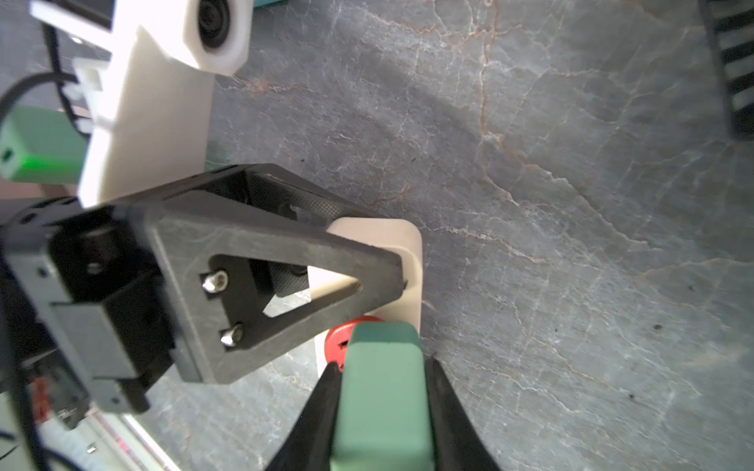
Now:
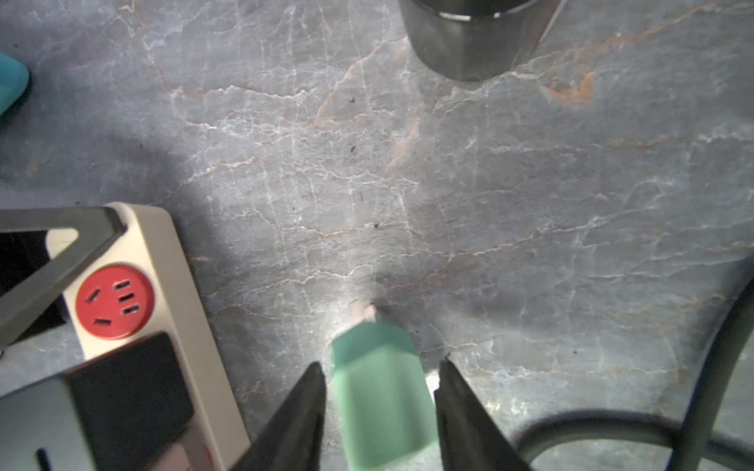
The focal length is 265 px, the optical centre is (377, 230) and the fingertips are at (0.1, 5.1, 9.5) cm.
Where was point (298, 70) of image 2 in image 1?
[654, 219]
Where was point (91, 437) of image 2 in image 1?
out of view
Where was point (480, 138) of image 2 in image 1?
out of view
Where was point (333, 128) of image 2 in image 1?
[652, 297]
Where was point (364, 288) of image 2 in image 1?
[581, 429]
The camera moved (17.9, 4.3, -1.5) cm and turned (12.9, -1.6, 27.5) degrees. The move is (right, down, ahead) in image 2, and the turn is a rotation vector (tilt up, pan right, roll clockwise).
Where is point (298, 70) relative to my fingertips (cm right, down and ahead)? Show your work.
Match in image 1: (654, 219)
Lens distortion: small
With the camera's turn undone = (654, 219) rotated by (-12.9, 1.6, -27.5) degrees = (636, 149)
Shift in x = 636 - 298 = 338 px
Pixels from centre = 636 - 377 = 259 px
Depth = (focal length · move right - pixels from centre · move ahead) / shift = (265 · 17.9 - 259 · (-1.5)) / 338 = (4743.5 - (-388.5)) / 338 = 5132 / 338 = 15.2 cm
Right of the camera ≈ -4.6 cm
Down from the camera ≈ -8.6 cm
From the fingertips = (right, down, depth) - fingertips = (-4.6, -8.6, 15.2) - (0.1, 5.1, 9.5) = (-4.7, -13.7, 5.7) cm
Would closing now pinch that exact spot? no
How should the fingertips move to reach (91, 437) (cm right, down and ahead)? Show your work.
Match in image 1: out of view, so can't triangulate
Depth by eye ≈ 9.6 cm
Right of the camera ≈ -10.4 cm
Down from the camera ≈ 7.0 cm
From the fingertips = (right, down, depth) - fingertips = (-10.4, 7.0, 9.6) - (0.1, 5.1, 9.5) = (-10.5, 1.9, 0.1) cm
Would closing now pinch that exact spot? no
